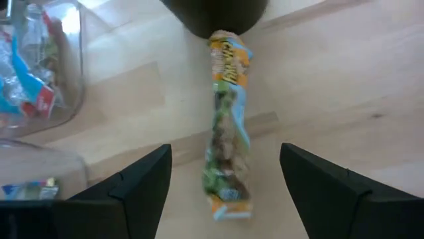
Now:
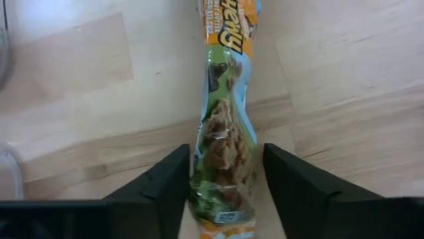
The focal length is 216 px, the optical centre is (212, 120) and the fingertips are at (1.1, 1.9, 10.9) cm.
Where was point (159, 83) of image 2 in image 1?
[183, 107]
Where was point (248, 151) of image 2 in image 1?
[243, 147]
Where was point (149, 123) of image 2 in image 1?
[175, 135]
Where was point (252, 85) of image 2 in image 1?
[248, 106]
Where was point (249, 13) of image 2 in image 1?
[242, 59]
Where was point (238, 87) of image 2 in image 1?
[236, 106]
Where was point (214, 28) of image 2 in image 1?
[218, 70]
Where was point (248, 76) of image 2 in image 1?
[243, 100]
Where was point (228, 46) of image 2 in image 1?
[227, 80]
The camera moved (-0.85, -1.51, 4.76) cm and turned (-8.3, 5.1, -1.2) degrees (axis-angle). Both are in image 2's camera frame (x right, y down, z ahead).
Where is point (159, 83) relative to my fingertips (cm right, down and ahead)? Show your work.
Same point in image 1: (183, 107)
Lens distortion: small
Without the rotation = (183, 107) rotated by (8.3, -5.1, 1.2) degrees = (163, 74)
Parallax in y = 74 - 83 = -9 px, too small to triangulate
Estimated depth ≈ 12.6 cm
Right of the camera = (x - centre x) * depth / focal length = (159 - 212) * 12.6 / 216 = -3.1 cm
Down from the camera = (y - centre y) * depth / focal length = (83 - 120) * 12.6 / 216 = -2.2 cm
From the fingertips = (right, down, depth) - fingertips = (-3.1, -2.2, 12.6) - (1.1, 1.9, 10.9) = (-4.2, -4.1, 1.7) cm
Between the fingers? no
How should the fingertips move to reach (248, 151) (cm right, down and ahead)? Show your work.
Same point in image 1: (243, 147)
Lens distortion: small
Without the rotation = (243, 147) rotated by (8.3, -5.1, 1.2) degrees = (223, 116)
Parallax in y = 116 - 151 = -35 px
Pixels from centre = 116 - 120 = -4 px
Depth = (focal length * move down - pixels from centre * move ahead) / parallax = (216 * (-1.51) - (-4) * 4.76) / (-35) = (-326.16 - (-19.04)) / (-35) = -307.12 / (-35) = 8.8 cm
Right of the camera = (x - centre x) * depth / focal length = (248 - 212) * 8.8 / 216 = 1.5 cm
Down from the camera = (y - centre y) * depth / focal length = (151 - 120) * 8.8 / 216 = 1.3 cm
From the fingertips = (right, down, depth) - fingertips = (1.5, 1.3, 8.8) - (1.1, 1.9, 10.9) = (0.4, -0.6, -2.1) cm
Between the fingers? maybe
